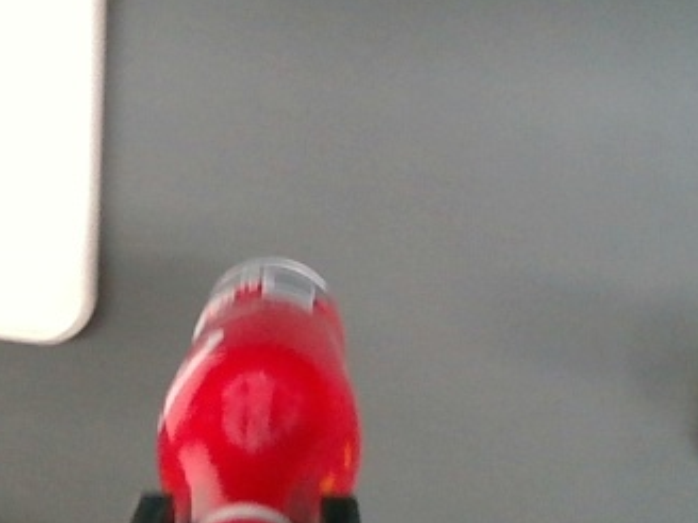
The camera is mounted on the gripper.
1. Compute the depth of the bottle located at column 256, row 426 in camera coordinates. Measure in cm.
16.9
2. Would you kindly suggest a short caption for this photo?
Red object over a grey surface
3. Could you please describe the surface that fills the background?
The background is a plain, smooth-looking grey surface.
4. Tell me how far it is between the spot at column 88, row 285 and the spot at column 305, row 332. Measure in cm.
35.5
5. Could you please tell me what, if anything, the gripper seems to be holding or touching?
The gripper's fingers appear to be on either side of a shiny red bottle-like object.
6. Looking at this photo, what's the depth of the spot at column 47, row 319? Measure in cm.
52.3
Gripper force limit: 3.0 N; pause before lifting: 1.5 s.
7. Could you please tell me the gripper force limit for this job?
3.0 N
